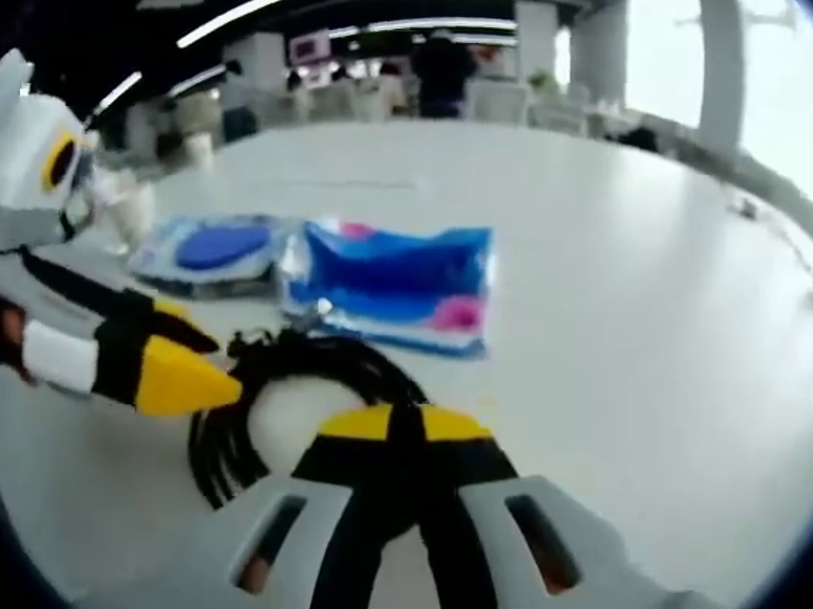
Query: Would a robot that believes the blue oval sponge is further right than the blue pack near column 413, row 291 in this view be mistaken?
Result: yes
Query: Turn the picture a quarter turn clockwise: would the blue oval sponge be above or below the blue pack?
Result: above
